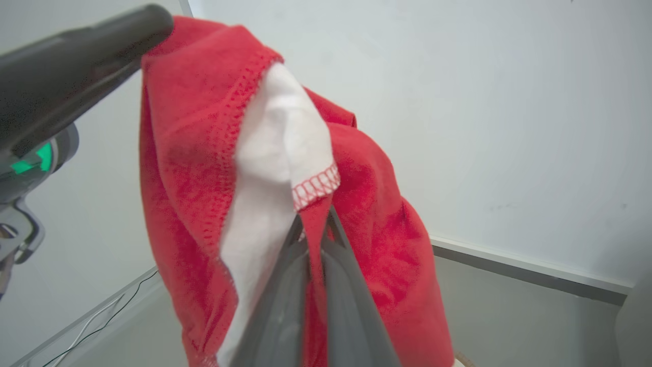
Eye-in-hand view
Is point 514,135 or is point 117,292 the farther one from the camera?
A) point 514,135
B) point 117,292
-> B)
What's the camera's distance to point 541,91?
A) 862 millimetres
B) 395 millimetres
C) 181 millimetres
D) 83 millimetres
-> B)
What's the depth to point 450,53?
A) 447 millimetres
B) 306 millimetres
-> A)
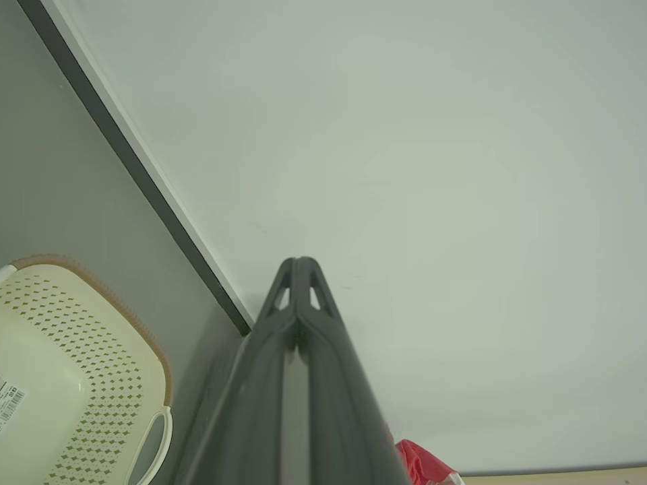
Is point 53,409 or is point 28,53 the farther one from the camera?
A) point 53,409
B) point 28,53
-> B)
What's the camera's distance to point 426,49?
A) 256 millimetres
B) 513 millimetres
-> B)
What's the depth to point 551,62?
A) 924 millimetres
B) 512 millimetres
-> B)
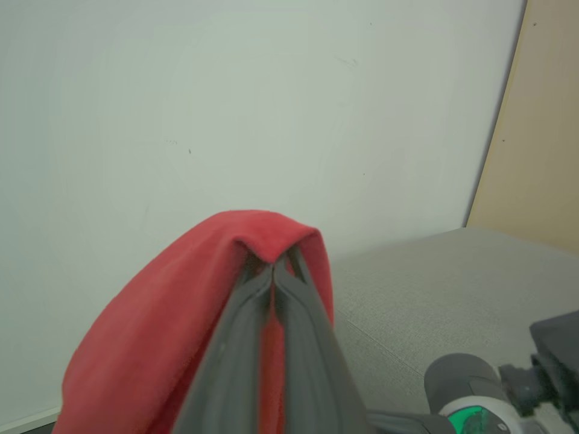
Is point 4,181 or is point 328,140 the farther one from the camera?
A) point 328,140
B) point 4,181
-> A)
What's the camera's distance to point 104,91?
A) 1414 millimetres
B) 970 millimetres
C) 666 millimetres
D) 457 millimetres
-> D)
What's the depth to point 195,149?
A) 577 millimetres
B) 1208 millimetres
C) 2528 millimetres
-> A)
